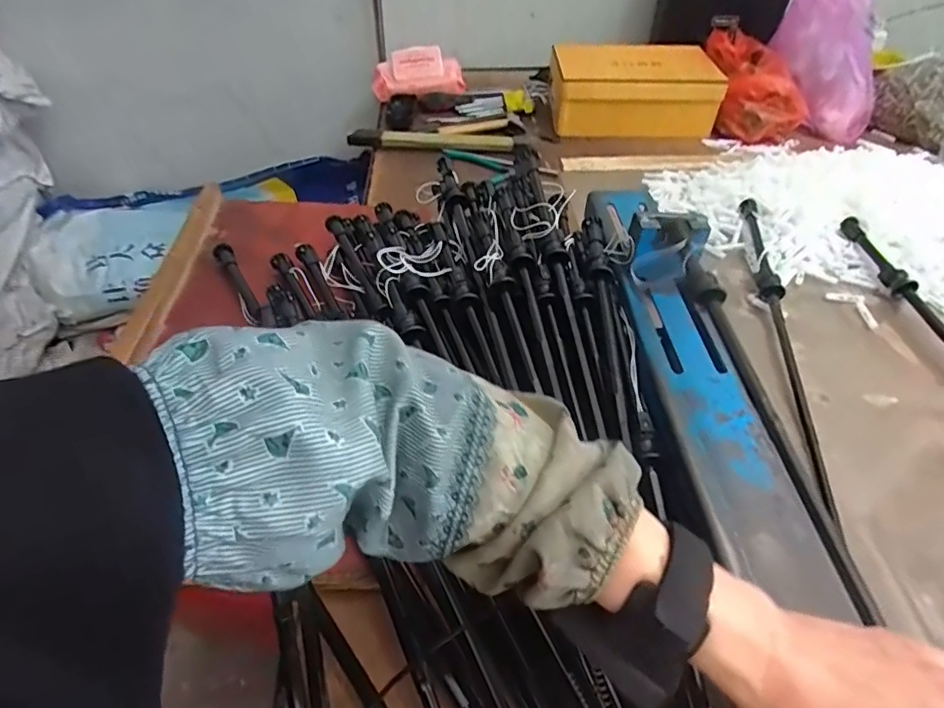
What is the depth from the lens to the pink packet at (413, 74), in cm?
108.6
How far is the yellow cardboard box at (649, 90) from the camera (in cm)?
100.0
